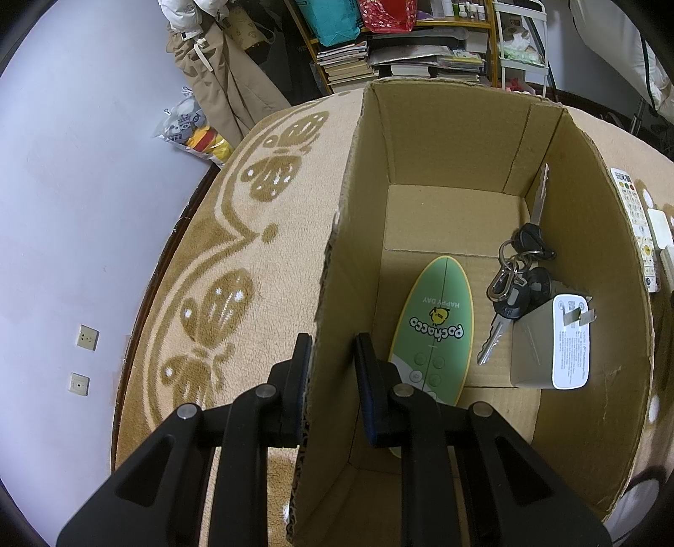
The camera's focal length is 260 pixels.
Operator: How far is the green Pochacco remote seen at (x=438, y=324) from me, looking through this camera?
A) 97.5 cm
B) 54.0 cm
C) 29.9 cm
D) 16.6 cm
Robot: D
Operator: Which is more close to camera, the cardboard box seen at (x=337, y=261) or point (x=191, y=152)?
A) the cardboard box seen at (x=337, y=261)
B) point (x=191, y=152)
Robot: A
Operator: Which has the lower depth value, point (x=277, y=292) or point (x=215, y=174)?
A) point (x=215, y=174)
B) point (x=277, y=292)
Robot: B
Operator: I need to know if point (x=436, y=164) is closer than 10 cm to the camera.
A) No
B) Yes
Robot: A
Operator: Ranking point (x=219, y=348) and point (x=272, y=390) by distance from the camera, which comes out farther?
A) point (x=219, y=348)
B) point (x=272, y=390)
Robot: A
